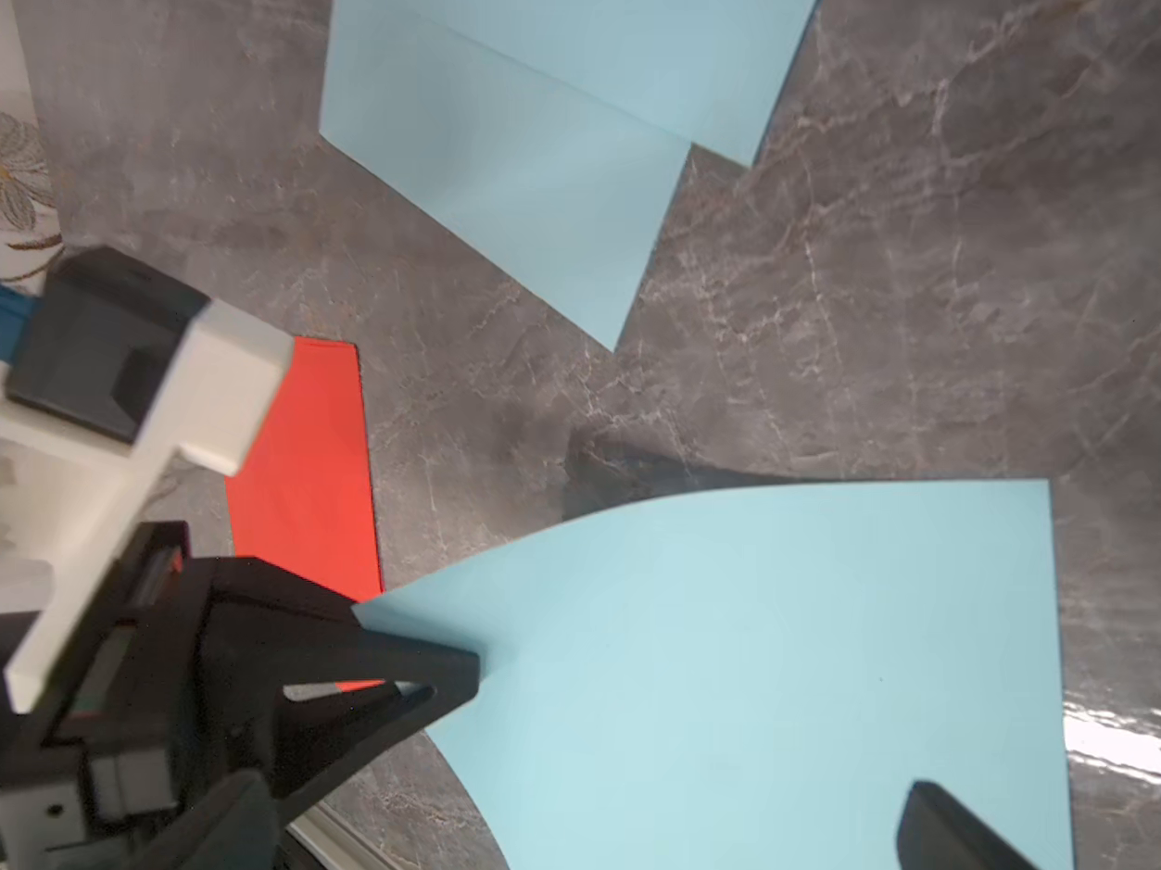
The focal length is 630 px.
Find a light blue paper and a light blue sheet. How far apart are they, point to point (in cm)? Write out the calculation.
Light blue paper: at (654, 11), depth ≈ 17.0 cm
Light blue sheet: at (543, 173), depth ≈ 20.5 cm
Offset in the image plane ≈ 4.1 cm
Depth offset = 20.5 − 17.0 = 3.5 cm
Distance = √(offset in the image plane² + depth offset²) = √(4.1² + 3.5²) = 5.4 cm
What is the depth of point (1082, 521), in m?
0.131
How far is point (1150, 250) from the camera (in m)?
0.117
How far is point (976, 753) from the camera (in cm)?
15.2
